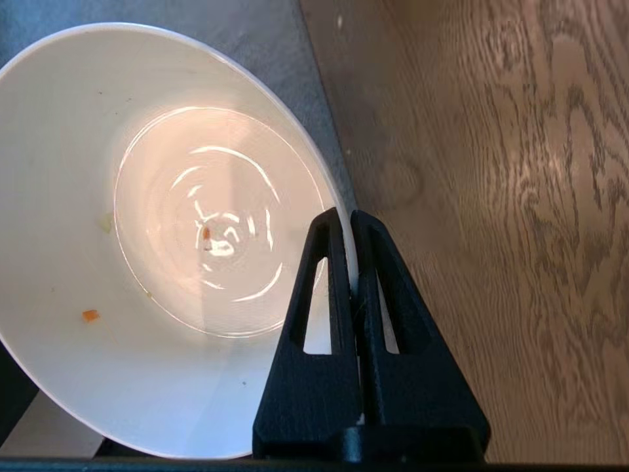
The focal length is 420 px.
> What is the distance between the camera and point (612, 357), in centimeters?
about 57.2 cm
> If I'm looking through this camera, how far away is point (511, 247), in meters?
about 0.582 m
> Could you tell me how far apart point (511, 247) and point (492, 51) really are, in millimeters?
about 260 mm
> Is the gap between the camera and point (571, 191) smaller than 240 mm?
no
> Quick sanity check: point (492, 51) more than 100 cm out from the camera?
no
